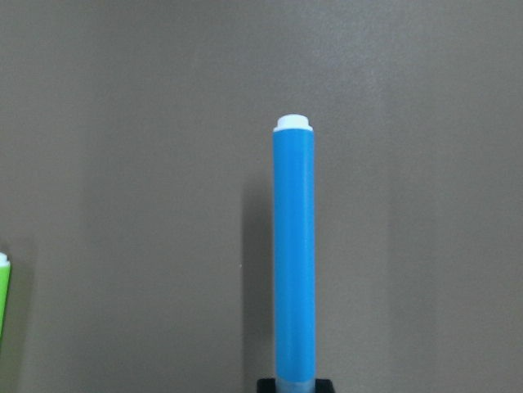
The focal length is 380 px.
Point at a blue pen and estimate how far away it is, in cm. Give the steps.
Position in the image: (292, 135)
Edges: (275, 254), (314, 253)
Size in the image = √((314 − 275)² + (254 − 253)²) = 39 px
Physical size ≈ 1.4 cm
Distance = focal length × physical size / size in the image = 380 × 1.4 / 39 = 13.6 cm
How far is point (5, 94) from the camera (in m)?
0.193
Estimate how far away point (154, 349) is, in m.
0.192
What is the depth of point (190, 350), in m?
0.192
